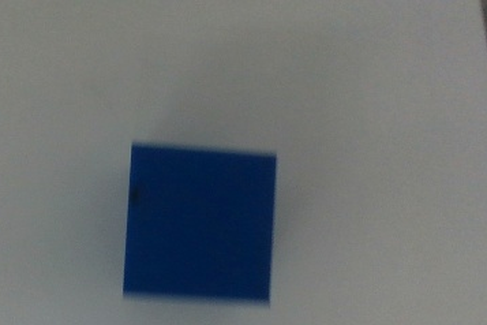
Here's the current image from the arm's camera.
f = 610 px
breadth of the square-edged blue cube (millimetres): 48
